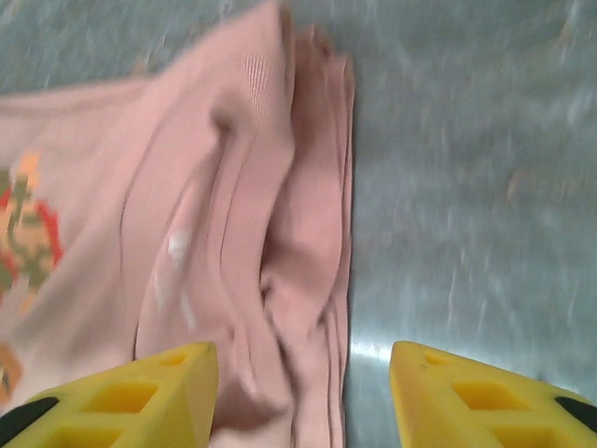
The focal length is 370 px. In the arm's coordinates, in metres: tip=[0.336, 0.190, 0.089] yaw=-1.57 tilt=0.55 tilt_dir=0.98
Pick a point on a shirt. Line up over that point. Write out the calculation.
Shirt: pixel (232, 234)
Where the gripper would land: (379, 278)
Error right in the picture ≈ -0.056 m
Error up in the picture ≈ 0.019 m
Picture right, in the arm's axes = (cos(yaw), sin(yaw)) = (cos(-1.57), sin(-1.57)) = (0.001, -1.000)
Picture up, in the arm's axes = (-sin(yaw), cos(yaw)) = (1.000, 0.001)
Move = error right × picture right + error up × picture up = -0.056 × (0.001, -1.000) + 0.019 × (1.000, 0.001) = (0.019, 0.056) m
New position = tip + move = (0.336, 0.190) + (0.019, 0.056) = (0.355, 0.246) m
Length of the move = √(0.019² + 0.056²) = 0.059 m
Already lined up (within 0.02 m)? 0.059 ≥ 0.02, so no
